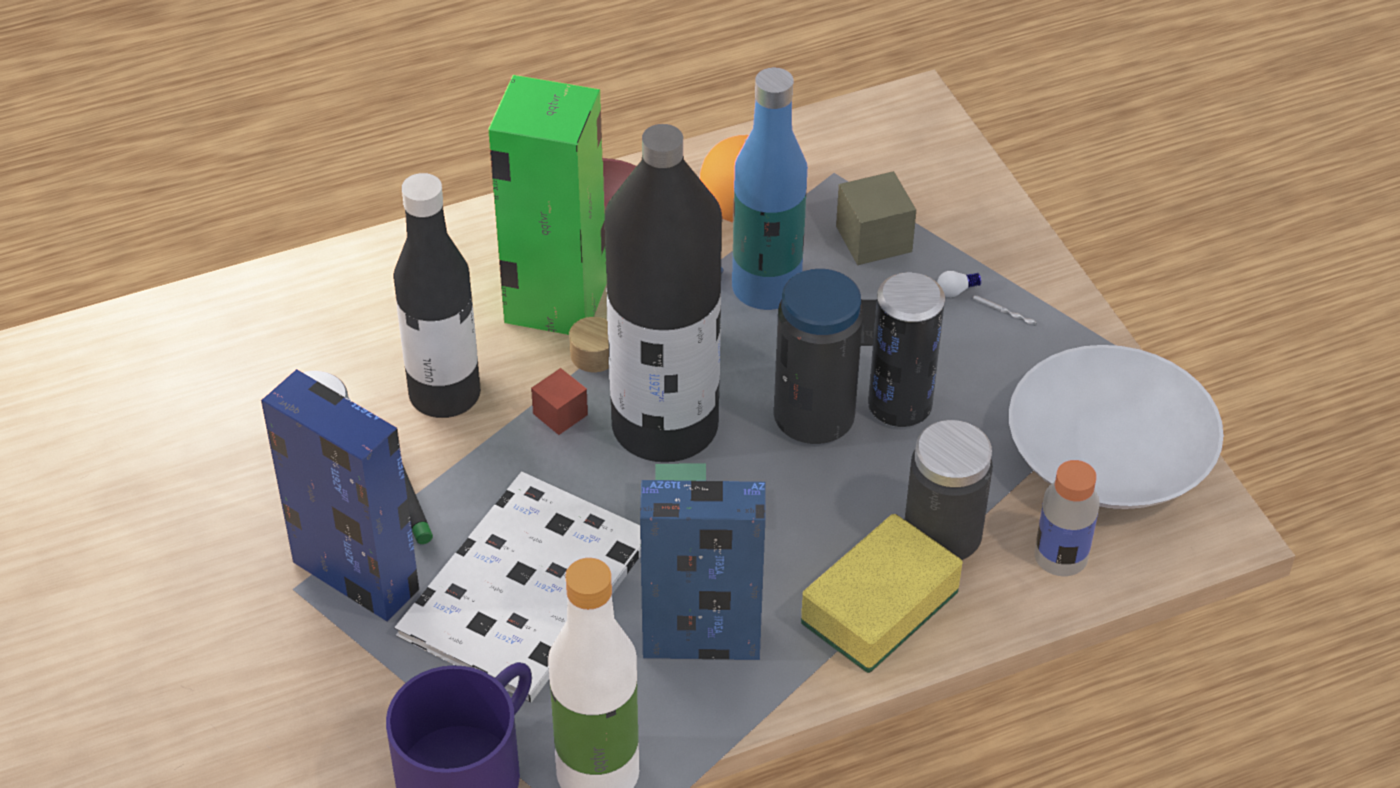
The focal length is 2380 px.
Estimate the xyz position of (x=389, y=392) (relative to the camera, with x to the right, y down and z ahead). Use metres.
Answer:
(-0.257, -0.001, 1.969)

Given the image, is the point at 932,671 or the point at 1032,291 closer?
the point at 932,671

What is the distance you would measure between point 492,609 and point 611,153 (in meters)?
1.375

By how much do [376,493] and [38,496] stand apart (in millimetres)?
348

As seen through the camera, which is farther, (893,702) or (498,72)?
(498,72)

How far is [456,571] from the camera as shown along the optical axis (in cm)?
183.1

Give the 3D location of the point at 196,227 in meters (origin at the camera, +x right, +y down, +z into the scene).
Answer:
(-0.635, -0.210, 3.001)

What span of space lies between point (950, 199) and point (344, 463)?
68.4cm

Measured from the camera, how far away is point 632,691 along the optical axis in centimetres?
162.9

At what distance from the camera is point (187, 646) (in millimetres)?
1797

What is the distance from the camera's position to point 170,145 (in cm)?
310.3

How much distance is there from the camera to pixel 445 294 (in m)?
1.848

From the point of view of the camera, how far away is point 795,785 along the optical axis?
2458 millimetres

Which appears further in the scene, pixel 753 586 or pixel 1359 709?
pixel 1359 709

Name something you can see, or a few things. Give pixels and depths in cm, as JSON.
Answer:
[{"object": "book", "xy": [517, 580], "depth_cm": 182.6}]

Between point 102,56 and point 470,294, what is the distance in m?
1.528

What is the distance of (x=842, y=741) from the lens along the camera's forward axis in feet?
8.183

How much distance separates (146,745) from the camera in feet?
5.702
